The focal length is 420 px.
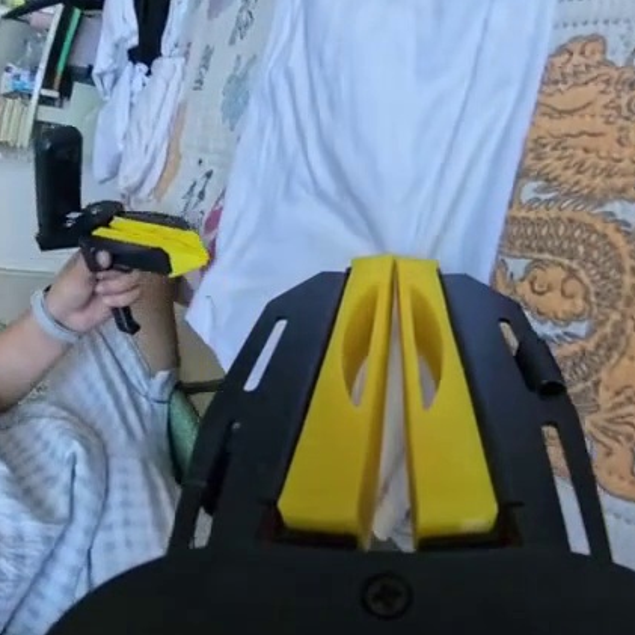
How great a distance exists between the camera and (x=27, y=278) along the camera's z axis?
2.80 meters

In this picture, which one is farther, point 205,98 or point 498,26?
point 205,98

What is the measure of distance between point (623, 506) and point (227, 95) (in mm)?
504

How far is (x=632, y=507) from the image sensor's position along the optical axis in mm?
118

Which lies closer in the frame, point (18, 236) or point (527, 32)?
point (527, 32)

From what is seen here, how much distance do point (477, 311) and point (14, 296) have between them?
126.12 inches

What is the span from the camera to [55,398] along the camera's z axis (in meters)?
0.52

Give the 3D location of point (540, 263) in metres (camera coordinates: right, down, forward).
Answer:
(0.087, -0.020, 0.150)

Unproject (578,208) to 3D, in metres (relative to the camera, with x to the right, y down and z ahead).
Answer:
(0.097, -0.040, 0.136)

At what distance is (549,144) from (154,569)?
18.0 cm

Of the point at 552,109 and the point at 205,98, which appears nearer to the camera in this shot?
the point at 552,109

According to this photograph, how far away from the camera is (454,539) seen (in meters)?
0.06

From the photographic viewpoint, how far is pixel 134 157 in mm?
677

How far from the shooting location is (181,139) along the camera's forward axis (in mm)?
587

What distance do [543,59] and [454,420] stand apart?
160mm

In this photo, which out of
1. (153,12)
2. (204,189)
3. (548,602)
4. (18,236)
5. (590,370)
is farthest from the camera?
(18,236)

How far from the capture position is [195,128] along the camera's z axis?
533mm

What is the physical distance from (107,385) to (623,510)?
595mm

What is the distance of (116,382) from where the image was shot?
569 mm

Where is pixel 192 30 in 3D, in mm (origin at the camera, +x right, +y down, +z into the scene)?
(-241, -492, 639)

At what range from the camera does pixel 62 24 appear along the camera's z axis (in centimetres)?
190.0

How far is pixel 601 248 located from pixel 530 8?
0.383ft

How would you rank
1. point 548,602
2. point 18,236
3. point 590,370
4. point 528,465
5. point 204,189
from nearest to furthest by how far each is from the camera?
1. point 548,602
2. point 528,465
3. point 590,370
4. point 204,189
5. point 18,236
